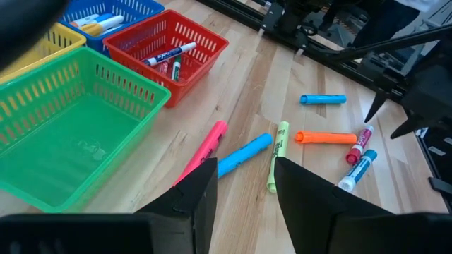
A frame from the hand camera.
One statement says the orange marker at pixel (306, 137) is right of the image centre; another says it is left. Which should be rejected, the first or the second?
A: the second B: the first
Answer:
A
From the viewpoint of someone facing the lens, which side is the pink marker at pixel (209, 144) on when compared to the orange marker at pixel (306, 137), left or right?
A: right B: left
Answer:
A
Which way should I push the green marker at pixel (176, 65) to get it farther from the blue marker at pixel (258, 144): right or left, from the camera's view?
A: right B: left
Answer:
B
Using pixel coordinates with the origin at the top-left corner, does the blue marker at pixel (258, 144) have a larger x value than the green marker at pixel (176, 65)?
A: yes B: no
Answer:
A
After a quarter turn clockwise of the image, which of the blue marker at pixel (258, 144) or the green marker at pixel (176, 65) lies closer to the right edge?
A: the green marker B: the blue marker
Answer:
A
